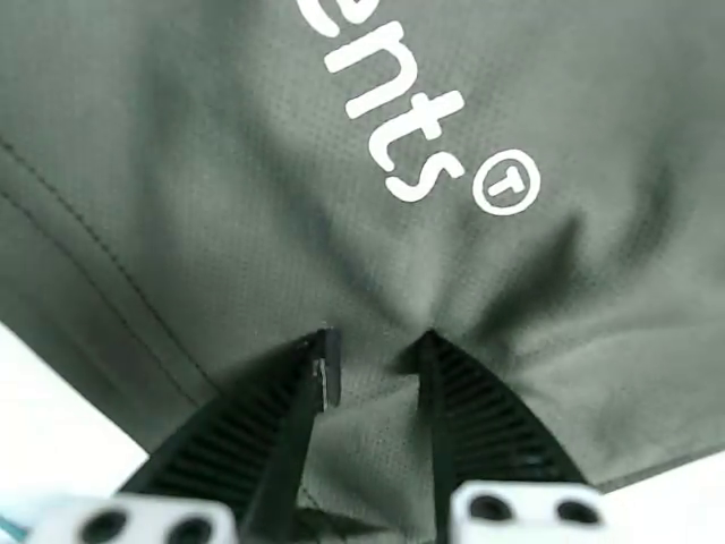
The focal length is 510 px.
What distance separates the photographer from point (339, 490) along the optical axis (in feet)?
0.46

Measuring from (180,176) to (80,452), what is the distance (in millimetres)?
78

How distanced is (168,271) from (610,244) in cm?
9.3

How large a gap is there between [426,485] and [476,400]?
5.4 cm

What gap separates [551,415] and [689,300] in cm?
4.1

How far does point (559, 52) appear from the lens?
9.1cm

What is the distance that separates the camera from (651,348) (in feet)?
0.40

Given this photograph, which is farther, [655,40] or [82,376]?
[82,376]

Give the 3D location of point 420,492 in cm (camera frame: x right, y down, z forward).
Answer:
(1.9, 6.2, 14.1)

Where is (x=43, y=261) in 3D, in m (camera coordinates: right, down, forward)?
(-0.063, -0.001, 0.106)

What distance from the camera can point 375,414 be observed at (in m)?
0.13

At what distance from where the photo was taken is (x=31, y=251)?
0.345 ft

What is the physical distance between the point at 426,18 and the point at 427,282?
5.3cm

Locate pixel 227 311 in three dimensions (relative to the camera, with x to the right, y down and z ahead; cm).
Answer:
(-2.7, 1.0, 11.4)

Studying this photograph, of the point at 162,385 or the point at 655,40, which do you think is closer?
the point at 655,40

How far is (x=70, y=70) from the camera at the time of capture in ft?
0.30

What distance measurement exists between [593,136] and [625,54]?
15 mm

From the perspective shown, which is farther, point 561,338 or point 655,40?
point 561,338

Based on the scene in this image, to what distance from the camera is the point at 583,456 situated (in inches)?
5.31

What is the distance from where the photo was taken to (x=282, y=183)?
4.01 inches

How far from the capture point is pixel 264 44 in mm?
90
